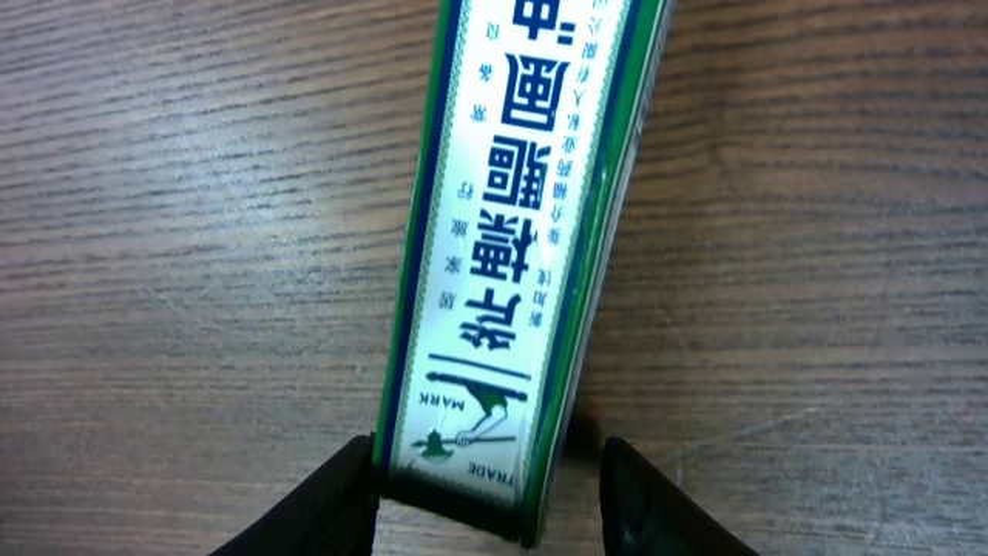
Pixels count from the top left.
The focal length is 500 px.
If I wanted my jaws lined up with the green packet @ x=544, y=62, how far would I slide sideways? No need to be exact. Reply in plain English.
Answer:
The sideways correction needed to align the end effector with the green packet is 8 mm right.
